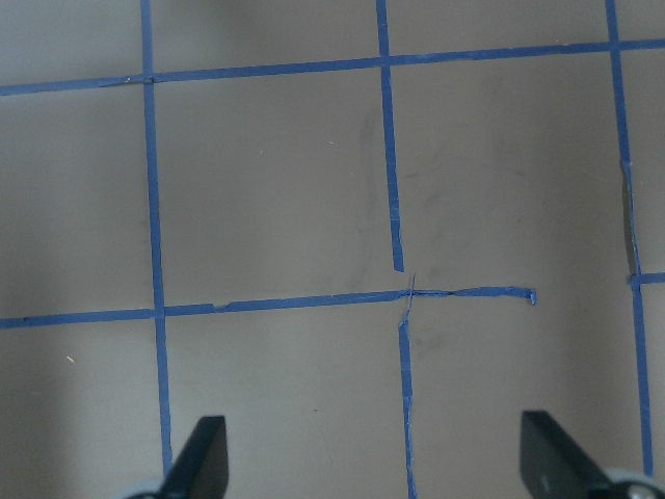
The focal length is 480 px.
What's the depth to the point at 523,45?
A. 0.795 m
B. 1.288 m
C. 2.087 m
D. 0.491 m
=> D
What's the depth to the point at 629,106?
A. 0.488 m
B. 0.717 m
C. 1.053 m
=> A
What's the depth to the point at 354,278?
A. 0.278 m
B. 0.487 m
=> B
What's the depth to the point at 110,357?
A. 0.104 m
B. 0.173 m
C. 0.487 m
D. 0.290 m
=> C
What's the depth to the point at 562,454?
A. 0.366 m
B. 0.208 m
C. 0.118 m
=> C
